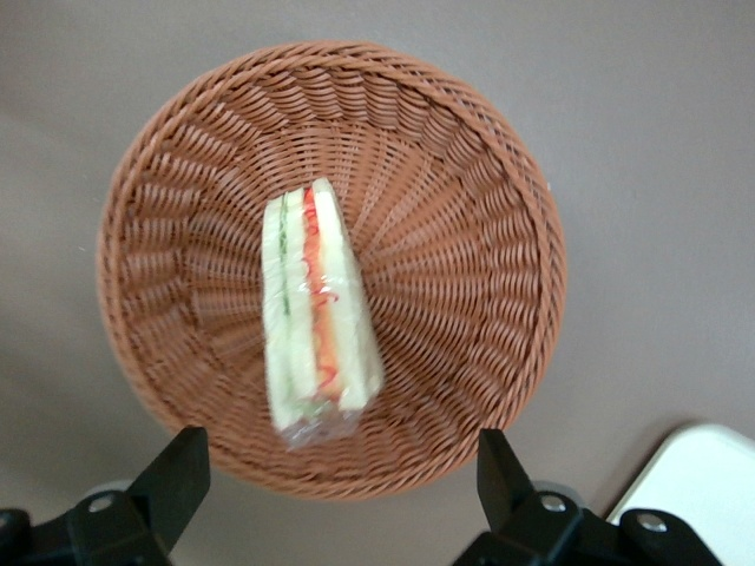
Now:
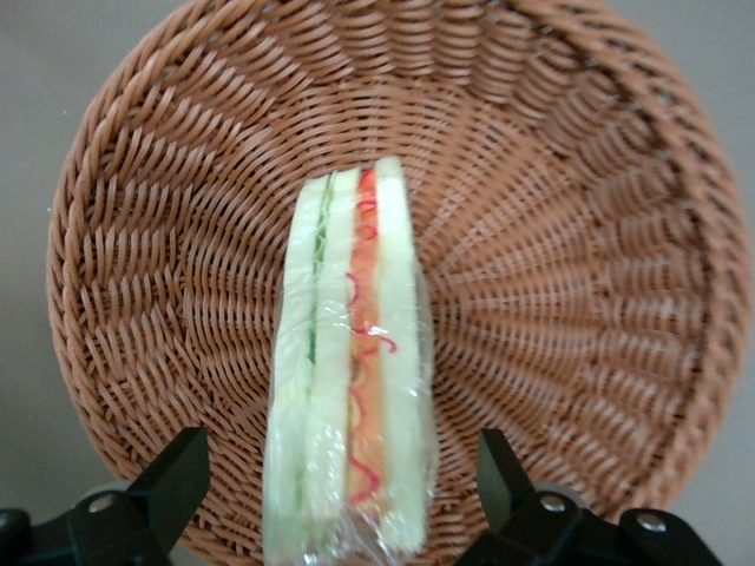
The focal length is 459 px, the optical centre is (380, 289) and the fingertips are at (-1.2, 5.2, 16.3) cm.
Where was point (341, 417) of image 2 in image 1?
[309, 342]
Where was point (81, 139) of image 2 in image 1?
[112, 196]
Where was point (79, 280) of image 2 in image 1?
[121, 292]
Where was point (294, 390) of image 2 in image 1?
[279, 332]
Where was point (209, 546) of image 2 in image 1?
[240, 467]
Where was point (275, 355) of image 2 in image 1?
[264, 315]
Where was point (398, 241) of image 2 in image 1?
[332, 232]
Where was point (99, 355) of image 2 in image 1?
[142, 344]
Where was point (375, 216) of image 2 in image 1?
[316, 219]
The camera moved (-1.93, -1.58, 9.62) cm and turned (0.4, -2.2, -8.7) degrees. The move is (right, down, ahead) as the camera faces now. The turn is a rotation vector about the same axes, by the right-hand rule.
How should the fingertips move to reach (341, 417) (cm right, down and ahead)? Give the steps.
Match in image 1: (309, 342)
Lens distortion: small
With the camera's turn undone = (309, 342) rotated by (-0.4, 2.2, 8.7) degrees = (319, 335)
Disparity in y = 335 − 417 = -82 px
Pixels from centre = 335 − 289 = 46 px
Depth = (focal length × move down − pixels from centre × move ahead) ÷ disparity = (459 × (-1.58) − 46 × 9.62) ÷ (-82) = (-725.22 − 442.52) ÷ (-82) = -1167.74 ÷ (-82) = 14.2 cm
Right of the camera = (x − centre x) × depth ÷ focal length = (341 − 380) × 14.2 ÷ 459 = -1.2 cm
Down from the camera = (y − centre y) × depth ÷ focal length = (417 − 289) × 14.2 ÷ 459 = 4.0 cm
From the fingertips = (right, down, depth) − fingertips = (-1.2, 4.0, 14.2) − (-1.2, 5.2, 16.3) = (0.0, -1.2, -2.1) cm
Between the fingers? maybe
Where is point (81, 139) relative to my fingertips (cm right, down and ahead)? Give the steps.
Match in image 1: (112, 196)
Lens distortion: small
With the camera's turn undone = (112, 196) rotated by (-0.4, 2.2, 8.7) degrees = (152, 164)
Disparity in x = 152 − 81 = 71 px
Pixels from centre = 152 − 380 = -228 px
Depth = (focal length × move right − pixels from centre × move ahead) ÷ disparity = (459 × (-1.93) − (-228) × 9.62) ÷ 71 = (-885.87 − (-2193.36)) ÷ 71 = 1307.49 ÷ 71 = 18.4 cm
Right of the camera = (x − centre x) × depth ÷ focal length = (81 − 380) × 18.4 ÷ 459 = -12.0 cm
Down from the camera = (y − centre y) × depth ÷ focal length = (139 − 289) × 18.4 ÷ 459 = -6.0 cm
From the fingertips = (right, down, depth) − fingertips = (-12.0, -6.0, 18.4) − (-1.2, 5.2, 16.3) = (-10.8, -11.2, 2.1) cm
Between the fingers? no
